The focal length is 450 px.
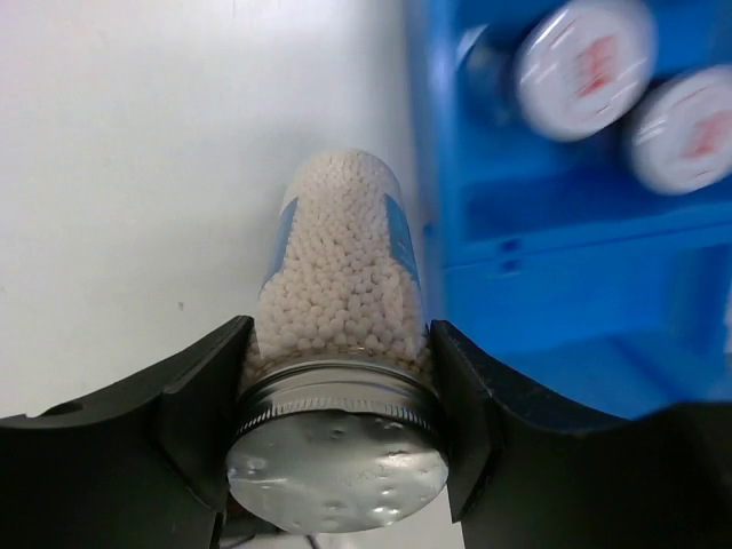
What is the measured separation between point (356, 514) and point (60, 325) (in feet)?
1.07

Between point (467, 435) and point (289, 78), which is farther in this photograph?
point (289, 78)

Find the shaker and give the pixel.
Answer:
(340, 286)

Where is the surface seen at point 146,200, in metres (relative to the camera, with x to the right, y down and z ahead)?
(-0.148, -0.055, 0.315)

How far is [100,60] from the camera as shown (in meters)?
0.28

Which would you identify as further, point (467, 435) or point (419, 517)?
point (419, 517)

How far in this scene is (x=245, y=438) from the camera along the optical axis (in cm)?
10.0

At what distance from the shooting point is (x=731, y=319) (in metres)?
0.33

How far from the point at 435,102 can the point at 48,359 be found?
352 millimetres

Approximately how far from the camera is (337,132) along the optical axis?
30.9 cm

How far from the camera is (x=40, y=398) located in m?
0.37

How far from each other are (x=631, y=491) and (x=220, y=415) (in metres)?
0.10

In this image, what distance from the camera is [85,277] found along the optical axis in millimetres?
332

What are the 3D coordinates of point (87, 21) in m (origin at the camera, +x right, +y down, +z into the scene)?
(-0.164, -0.157, 0.270)

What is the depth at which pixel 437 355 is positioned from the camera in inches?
5.09

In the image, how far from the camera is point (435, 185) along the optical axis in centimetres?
23.1

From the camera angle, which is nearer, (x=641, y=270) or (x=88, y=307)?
(x=88, y=307)

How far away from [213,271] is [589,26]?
0.913 feet
